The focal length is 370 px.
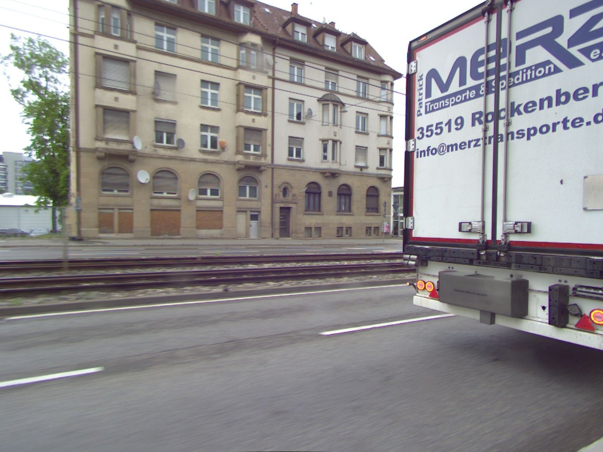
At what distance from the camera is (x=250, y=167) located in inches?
1189

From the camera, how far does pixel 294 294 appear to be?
793 centimetres

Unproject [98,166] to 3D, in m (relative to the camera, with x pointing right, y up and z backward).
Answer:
(-13.49, 3.83, -24.21)

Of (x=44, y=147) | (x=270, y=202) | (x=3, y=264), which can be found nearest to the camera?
(x=3, y=264)

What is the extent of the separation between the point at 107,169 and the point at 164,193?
3.92 meters

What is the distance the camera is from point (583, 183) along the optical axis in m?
2.87

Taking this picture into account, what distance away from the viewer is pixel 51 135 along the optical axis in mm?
37747

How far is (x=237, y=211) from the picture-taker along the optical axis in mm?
29945

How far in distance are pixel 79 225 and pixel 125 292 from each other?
1990 cm

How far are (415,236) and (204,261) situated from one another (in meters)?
9.59

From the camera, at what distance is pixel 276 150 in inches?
1241

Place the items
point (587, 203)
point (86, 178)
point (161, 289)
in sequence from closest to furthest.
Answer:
point (587, 203) < point (161, 289) < point (86, 178)

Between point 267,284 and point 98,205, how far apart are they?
20618 mm

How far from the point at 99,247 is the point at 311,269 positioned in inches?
468

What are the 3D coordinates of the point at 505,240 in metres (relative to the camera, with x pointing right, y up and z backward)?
(1.79, -0.12, -3.32)

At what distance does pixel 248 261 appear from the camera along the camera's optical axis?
13054 mm

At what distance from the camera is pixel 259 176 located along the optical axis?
3067 cm

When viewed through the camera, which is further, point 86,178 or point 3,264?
point 86,178

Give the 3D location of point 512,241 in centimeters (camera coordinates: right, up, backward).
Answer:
(182, -13, -327)

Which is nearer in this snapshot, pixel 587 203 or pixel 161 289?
pixel 587 203

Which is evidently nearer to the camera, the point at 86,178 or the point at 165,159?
the point at 86,178

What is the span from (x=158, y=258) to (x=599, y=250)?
1162cm

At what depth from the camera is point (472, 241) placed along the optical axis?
358cm
